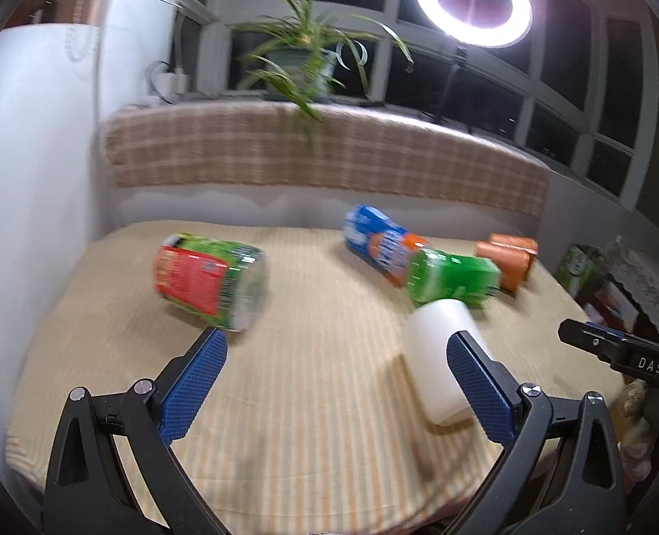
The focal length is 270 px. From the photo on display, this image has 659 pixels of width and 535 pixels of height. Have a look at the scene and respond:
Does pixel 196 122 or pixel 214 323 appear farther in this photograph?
pixel 196 122

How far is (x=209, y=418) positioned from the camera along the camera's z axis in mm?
179

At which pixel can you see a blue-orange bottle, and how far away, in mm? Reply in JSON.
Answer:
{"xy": [379, 244], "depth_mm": 344}

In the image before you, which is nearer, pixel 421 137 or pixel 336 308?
pixel 336 308

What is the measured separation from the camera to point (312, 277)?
34.1cm

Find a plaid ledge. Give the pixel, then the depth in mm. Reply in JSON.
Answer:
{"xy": [325, 154], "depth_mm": 403}

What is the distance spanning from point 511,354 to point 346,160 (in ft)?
1.23

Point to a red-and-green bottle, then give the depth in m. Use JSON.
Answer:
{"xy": [209, 281], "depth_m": 0.213}

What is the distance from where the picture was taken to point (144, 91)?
0.41 metres

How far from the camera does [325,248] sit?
0.40 meters

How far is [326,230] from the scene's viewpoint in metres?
0.44

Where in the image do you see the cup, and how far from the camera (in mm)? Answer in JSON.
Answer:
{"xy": [438, 364], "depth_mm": 189}

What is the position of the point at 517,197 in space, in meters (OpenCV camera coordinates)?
(0.419, -0.151, 0.477)

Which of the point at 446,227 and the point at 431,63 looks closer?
the point at 446,227

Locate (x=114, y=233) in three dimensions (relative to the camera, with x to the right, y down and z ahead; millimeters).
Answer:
(-379, -54, 360)

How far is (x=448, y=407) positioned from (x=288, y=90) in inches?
15.30

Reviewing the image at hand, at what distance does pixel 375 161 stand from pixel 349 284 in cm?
21.7

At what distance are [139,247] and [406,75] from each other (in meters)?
1.20

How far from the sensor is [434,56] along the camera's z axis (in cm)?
87.3

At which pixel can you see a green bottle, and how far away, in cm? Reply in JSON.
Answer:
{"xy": [453, 276], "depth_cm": 29.2}

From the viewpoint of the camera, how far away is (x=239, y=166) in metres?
0.40

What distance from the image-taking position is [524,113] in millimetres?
1024
